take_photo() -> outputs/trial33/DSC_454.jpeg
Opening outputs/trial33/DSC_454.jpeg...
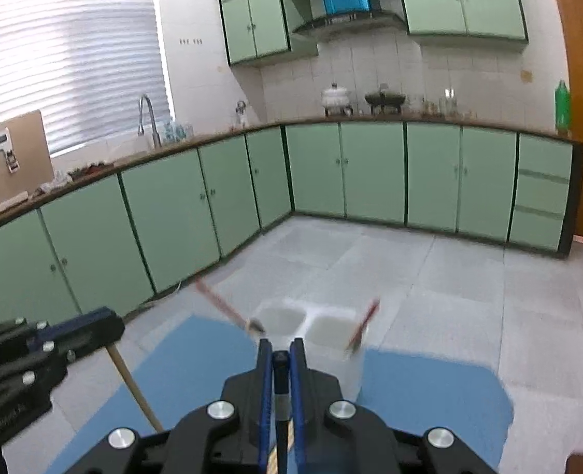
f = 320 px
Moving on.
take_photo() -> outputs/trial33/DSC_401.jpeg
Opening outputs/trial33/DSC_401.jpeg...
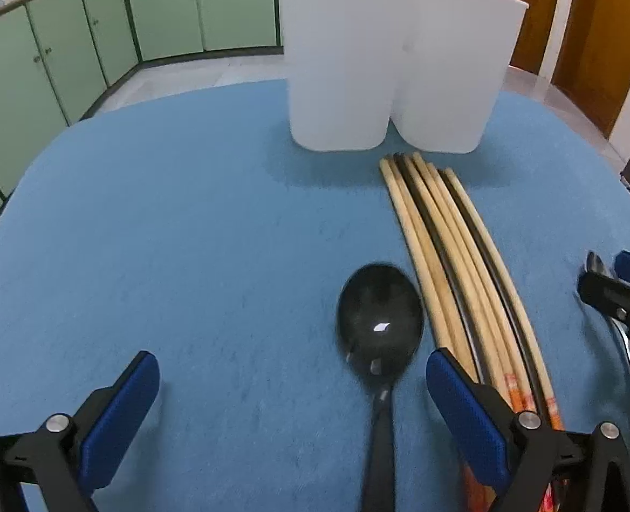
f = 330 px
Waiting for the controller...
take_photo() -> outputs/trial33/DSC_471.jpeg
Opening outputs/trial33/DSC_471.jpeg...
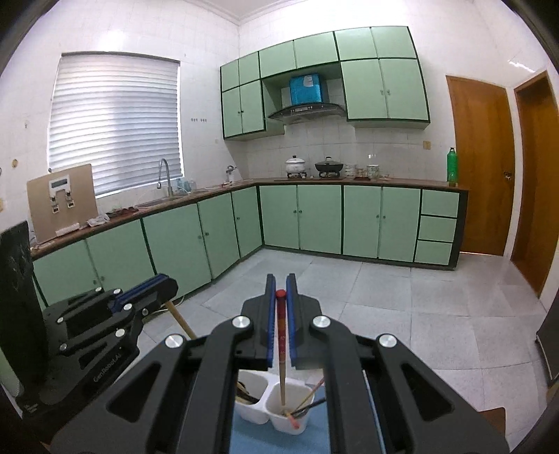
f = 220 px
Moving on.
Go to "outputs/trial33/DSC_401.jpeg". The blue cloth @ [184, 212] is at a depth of 0.18 m.
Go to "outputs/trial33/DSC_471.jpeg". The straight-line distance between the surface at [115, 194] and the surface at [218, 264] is 1.13 m.
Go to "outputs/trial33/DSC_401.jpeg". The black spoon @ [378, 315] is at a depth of 0.12 m.
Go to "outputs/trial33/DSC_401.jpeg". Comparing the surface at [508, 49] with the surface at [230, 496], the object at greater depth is the surface at [508, 49].
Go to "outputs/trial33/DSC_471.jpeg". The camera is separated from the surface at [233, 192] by 1.97 m.
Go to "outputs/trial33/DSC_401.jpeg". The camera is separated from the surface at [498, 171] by 0.22 m.
